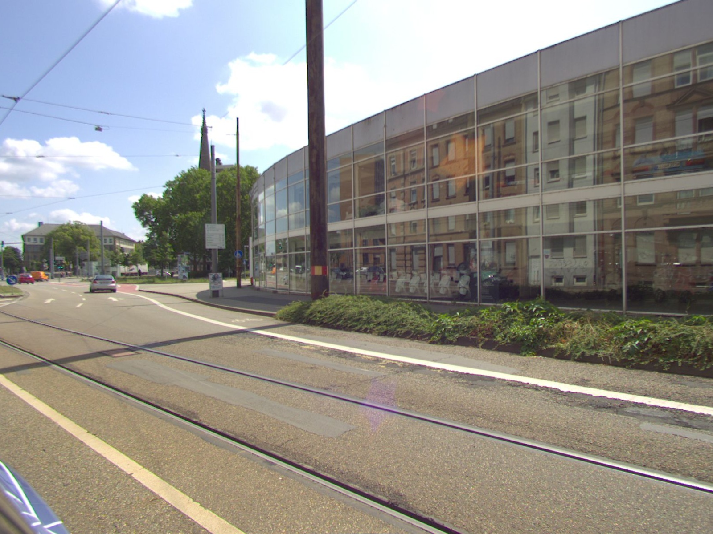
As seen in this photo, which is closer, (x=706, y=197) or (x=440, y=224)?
(x=706, y=197)

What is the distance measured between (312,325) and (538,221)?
741 centimetres

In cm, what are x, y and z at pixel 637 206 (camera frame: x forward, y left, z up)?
(1137, -732, 154)

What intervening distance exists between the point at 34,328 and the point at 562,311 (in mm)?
13063

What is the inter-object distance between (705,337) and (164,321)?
42.5ft

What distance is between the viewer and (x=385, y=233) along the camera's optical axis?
16.6 m

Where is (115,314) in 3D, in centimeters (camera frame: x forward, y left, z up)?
(1610, 856, -164)

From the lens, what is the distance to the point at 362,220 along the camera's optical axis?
66.5 feet

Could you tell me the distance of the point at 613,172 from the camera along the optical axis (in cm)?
1133

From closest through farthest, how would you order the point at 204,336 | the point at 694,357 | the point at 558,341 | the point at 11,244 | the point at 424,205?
the point at 694,357 → the point at 558,341 → the point at 204,336 → the point at 424,205 → the point at 11,244

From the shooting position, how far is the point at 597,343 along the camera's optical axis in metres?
6.66

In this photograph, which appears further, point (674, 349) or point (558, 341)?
point (558, 341)

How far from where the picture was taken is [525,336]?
289 inches

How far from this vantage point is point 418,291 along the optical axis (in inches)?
653

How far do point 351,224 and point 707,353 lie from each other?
13.8m

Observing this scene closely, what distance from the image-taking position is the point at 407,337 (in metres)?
9.19

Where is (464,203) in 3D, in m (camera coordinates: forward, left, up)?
(14.01, -3.43, 1.96)

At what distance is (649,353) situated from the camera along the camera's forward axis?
20.4 ft

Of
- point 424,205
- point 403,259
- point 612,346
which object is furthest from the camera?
point 403,259

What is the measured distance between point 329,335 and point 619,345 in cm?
562

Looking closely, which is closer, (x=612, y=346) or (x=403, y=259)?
(x=612, y=346)

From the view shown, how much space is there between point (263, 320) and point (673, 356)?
1036 centimetres

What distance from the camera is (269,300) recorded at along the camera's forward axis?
21.0 meters
